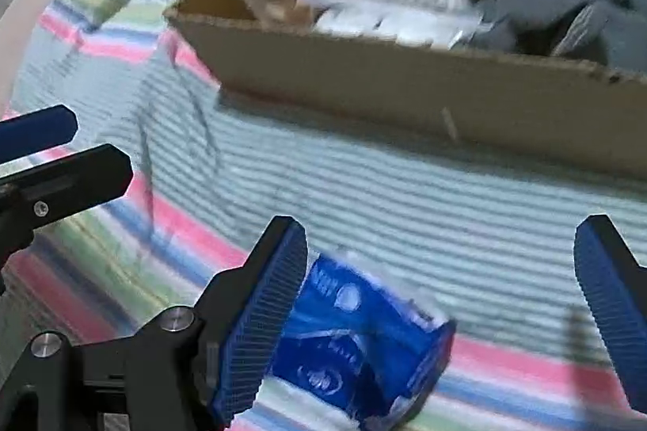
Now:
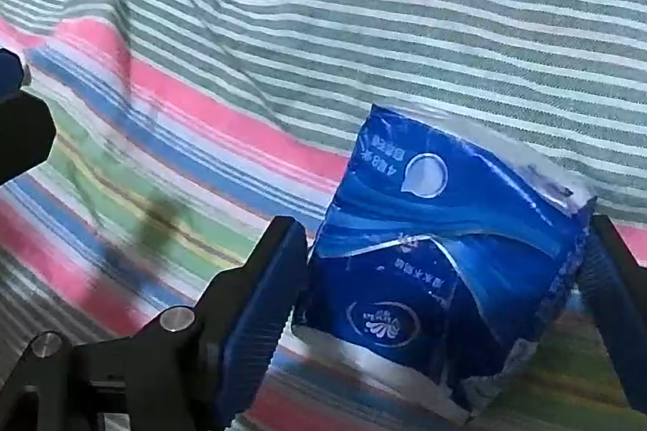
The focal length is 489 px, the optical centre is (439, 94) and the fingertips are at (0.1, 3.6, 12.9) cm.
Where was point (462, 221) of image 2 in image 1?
[369, 326]
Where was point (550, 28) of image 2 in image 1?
[421, 214]
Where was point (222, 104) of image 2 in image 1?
[217, 238]
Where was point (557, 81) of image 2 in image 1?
[422, 248]
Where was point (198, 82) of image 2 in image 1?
[201, 221]
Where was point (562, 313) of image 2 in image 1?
[425, 388]
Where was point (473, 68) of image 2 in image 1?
[372, 235]
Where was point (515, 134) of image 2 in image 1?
[394, 278]
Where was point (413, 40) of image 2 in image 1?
[339, 215]
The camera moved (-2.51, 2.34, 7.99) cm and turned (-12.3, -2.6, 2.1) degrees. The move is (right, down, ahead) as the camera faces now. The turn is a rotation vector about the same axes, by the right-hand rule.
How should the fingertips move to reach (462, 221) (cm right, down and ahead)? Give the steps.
In image 1: (369, 326)
Lens distortion: too large to triangulate
Estimated depth ≈ 10.0 cm
Right of the camera = (x − centre x) × depth / focal length = (462 − 439) × 10.0 / 489 = 0.5 cm
Down from the camera = (y − centre y) × depth / focal length = (221 − 94) × 10.0 / 489 = 2.6 cm
Offset = (right, down, depth) − fingertips = (0.5, 2.6, 10.0) − (0.1, 3.6, 12.9) = (0.4, -1.0, -2.9) cm
Between the fingers? maybe
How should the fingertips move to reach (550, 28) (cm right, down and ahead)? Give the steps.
In image 1: (421, 214)
Lens distortion: small
Corrected for the turn = (421, 214) rotated by (12.3, 2.6, -2.1) degrees = (446, 107)
Parallax in x = 446 − 550 = -104 px
Pixels from centre = 446 − 439 = 7 px
Depth = (focal length × move right − pixels from centre × move ahead) / parallax = (489 × (-2.51) − 7 × 7.99) / (-104) = (-1227.39 − 55.93) / (-104) = -1283.32 / (-104) = 12.3 cm
Right of the camera = (x − centre x) × depth / focal length = (550 − 439) × 12.3 / 489 = 2.8 cm
Down from the camera = (y − centre y) × depth / focal length = (28 − 94) × 12.3 / 489 = -1.7 cm
Offset = (right, down, depth) − fingertips = (2.8, -1.7, 12.3) − (0.1, 3.6, 12.9) = (2.7, -5.3, -0.6) cm
Between the fingers? no
